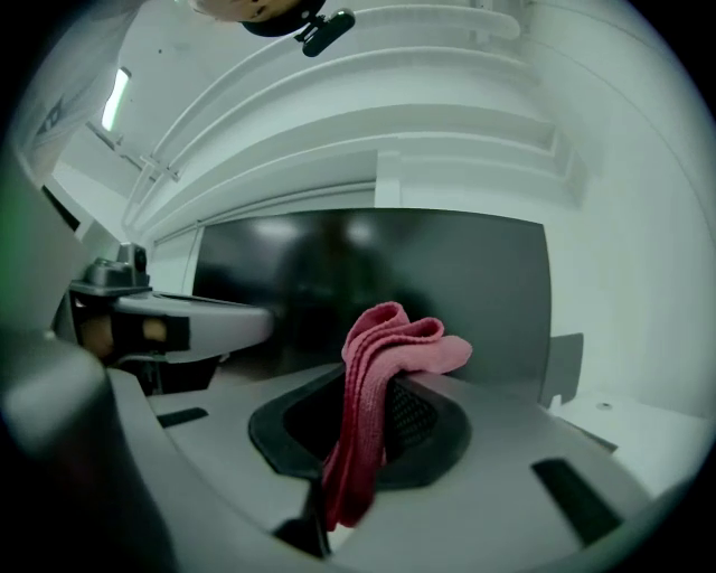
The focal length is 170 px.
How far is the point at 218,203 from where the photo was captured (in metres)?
0.997

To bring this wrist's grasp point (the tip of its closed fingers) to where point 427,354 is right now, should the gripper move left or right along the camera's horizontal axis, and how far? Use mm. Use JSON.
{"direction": "right", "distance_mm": 45}

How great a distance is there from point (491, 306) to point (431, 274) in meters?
0.087

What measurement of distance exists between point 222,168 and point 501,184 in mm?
1638

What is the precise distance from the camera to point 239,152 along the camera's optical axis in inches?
29.80

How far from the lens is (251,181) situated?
0.839 metres

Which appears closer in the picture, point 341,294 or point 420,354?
point 420,354

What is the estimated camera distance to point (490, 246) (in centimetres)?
18.8

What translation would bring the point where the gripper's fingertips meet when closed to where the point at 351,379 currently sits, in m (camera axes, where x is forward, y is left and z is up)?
(-0.016, -0.001, -0.004)

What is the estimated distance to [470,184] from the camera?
1.884 ft

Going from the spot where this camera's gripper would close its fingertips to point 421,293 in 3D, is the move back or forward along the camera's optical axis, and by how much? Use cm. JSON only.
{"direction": "forward", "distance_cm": 8.4}

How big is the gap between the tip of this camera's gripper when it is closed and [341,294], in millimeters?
103

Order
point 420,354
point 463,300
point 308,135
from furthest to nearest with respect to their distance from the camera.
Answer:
point 308,135 > point 463,300 > point 420,354

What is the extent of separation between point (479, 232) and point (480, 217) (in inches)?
0.89

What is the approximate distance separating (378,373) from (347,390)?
23 millimetres

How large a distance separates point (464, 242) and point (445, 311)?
9.2 centimetres

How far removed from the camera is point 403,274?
0.195 meters

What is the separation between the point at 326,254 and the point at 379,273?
72 mm

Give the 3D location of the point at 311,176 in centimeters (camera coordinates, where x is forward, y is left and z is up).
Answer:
(82.0, 27.6, 58.3)

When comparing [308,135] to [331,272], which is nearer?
[331,272]

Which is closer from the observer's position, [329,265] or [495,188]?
[329,265]

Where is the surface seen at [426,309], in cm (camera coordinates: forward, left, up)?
(18.7, -7.5, -3.1)

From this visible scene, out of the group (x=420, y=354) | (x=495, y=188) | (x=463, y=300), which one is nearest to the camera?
(x=420, y=354)

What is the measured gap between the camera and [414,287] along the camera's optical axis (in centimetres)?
19.2

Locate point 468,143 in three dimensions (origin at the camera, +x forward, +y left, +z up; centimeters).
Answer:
(59.0, -50.5, 66.1)

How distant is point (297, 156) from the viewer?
0.760m

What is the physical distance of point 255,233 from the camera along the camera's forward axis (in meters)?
0.227
